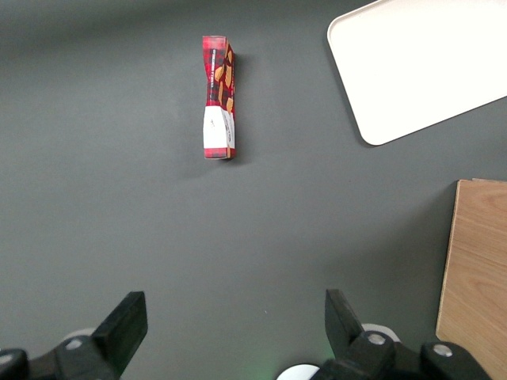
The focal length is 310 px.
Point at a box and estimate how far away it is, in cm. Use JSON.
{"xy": [218, 99], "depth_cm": 53.3}
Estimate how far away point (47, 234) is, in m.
0.678
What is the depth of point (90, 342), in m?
0.106
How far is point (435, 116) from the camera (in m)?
0.624
